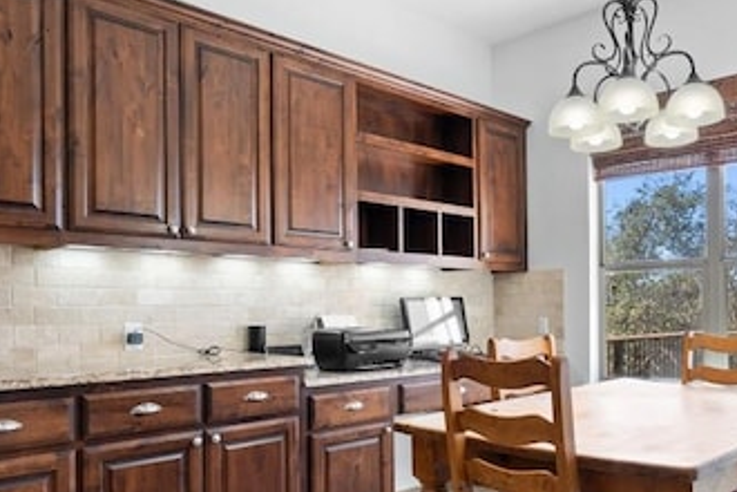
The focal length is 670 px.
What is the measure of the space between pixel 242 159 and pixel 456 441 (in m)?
1.96

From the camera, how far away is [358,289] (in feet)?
13.5

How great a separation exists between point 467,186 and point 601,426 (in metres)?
2.64

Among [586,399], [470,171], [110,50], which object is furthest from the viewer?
[470,171]

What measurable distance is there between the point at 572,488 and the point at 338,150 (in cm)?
248

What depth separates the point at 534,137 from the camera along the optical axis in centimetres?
464

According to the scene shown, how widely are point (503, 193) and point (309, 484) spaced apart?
7.65ft

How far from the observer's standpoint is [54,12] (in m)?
2.88

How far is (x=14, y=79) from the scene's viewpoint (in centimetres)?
278

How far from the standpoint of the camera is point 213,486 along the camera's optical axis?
9.25ft

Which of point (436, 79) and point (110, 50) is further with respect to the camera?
point (436, 79)

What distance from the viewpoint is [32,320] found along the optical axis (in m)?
3.04

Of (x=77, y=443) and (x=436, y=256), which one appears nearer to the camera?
(x=77, y=443)

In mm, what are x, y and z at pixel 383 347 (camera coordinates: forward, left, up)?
(3552, -93, -540)

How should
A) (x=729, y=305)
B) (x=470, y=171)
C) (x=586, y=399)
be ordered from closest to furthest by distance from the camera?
(x=586, y=399) < (x=729, y=305) < (x=470, y=171)

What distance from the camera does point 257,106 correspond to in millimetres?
3408

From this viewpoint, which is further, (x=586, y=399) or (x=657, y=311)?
(x=657, y=311)

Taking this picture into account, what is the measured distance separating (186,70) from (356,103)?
983 millimetres

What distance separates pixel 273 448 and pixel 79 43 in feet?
5.84

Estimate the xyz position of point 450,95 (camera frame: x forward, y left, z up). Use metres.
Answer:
(4.18, -0.52, 0.91)

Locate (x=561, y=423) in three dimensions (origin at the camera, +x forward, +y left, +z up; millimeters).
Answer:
(1530, -465, -427)

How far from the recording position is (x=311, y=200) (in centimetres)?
355

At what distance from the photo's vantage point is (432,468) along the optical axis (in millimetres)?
2075
